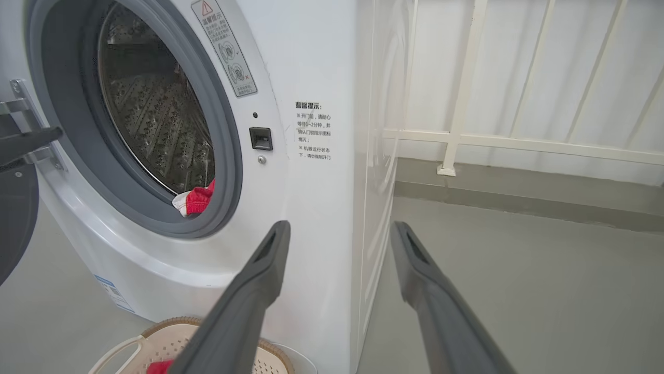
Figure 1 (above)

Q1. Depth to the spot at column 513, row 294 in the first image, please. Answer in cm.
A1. 65.4 centimetres

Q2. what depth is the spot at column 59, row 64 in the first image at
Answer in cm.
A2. 32.4 centimetres

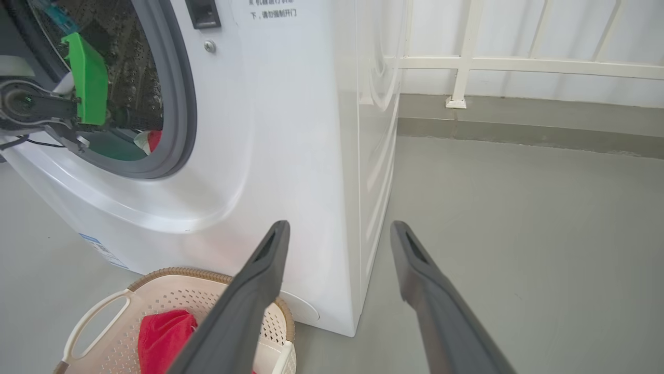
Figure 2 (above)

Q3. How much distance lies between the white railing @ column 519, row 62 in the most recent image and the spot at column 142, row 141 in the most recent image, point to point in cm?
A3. 115.0 centimetres

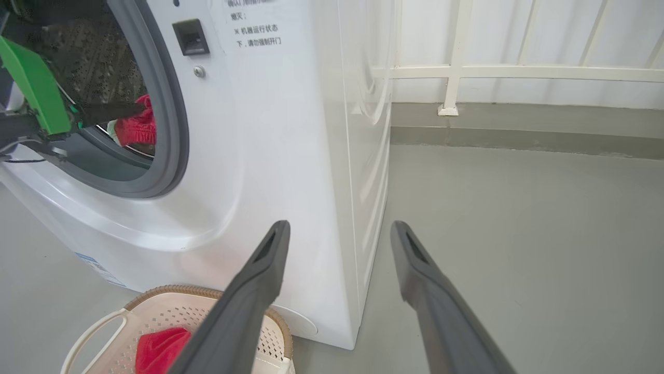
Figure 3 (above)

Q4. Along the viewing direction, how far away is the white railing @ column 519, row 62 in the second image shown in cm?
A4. 87.1 centimetres

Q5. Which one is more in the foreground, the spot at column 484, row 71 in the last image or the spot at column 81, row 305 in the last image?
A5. the spot at column 81, row 305 in the last image

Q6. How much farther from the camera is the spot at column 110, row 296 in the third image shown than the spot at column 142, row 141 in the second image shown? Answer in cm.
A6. 25.8 centimetres

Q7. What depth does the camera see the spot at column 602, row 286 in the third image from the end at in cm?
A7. 66.0 centimetres

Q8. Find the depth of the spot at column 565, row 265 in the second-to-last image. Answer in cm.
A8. 52.4 centimetres

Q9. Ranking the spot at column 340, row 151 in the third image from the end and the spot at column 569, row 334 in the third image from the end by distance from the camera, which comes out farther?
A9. the spot at column 569, row 334 in the third image from the end

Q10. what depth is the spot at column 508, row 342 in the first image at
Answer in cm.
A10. 54.2 centimetres

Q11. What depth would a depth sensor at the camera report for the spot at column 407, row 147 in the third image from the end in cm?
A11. 122.1 centimetres

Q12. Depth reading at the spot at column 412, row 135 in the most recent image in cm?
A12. 99.2 centimetres

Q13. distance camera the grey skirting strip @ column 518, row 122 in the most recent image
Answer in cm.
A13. 90.7 centimetres

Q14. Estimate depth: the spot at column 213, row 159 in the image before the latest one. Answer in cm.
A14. 26.6 centimetres

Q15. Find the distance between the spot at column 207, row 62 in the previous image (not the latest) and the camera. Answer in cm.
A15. 19.4 centimetres

